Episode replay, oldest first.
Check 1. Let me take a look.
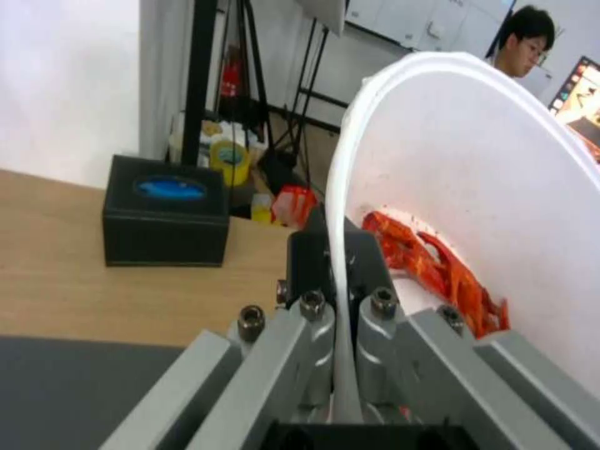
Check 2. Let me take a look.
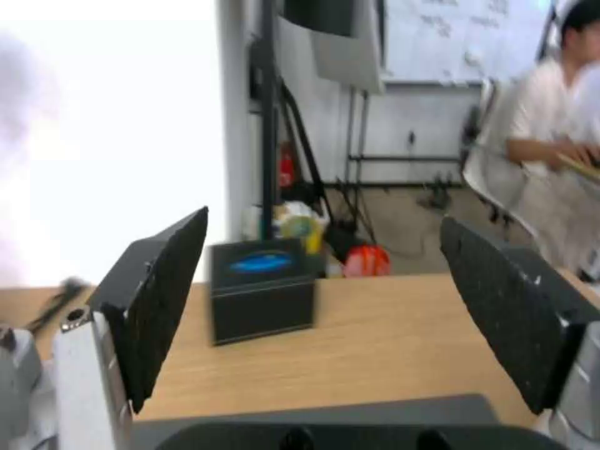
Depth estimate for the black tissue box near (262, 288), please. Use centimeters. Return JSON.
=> {"answer_cm": 55.1}
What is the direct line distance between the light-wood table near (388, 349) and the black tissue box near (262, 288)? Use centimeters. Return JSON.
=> {"answer_cm": 25.9}
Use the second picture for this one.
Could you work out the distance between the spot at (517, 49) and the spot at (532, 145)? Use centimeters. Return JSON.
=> {"answer_cm": 155.9}
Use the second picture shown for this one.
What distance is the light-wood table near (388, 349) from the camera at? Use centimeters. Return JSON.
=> {"answer_cm": 58.3}
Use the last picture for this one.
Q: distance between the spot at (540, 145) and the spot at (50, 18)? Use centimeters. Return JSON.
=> {"answer_cm": 206.3}
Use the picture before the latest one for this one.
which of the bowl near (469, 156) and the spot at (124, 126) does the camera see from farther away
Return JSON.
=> {"answer": "spot at (124, 126)"}
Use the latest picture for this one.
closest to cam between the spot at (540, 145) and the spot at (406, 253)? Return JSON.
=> {"answer": "spot at (540, 145)"}
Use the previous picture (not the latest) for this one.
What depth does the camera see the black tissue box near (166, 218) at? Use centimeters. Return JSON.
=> {"answer_cm": 51.1}
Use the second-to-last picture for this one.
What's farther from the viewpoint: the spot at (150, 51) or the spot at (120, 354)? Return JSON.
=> {"answer": "spot at (150, 51)"}
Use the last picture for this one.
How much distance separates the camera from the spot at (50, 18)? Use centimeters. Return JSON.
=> {"answer_cm": 50.2}
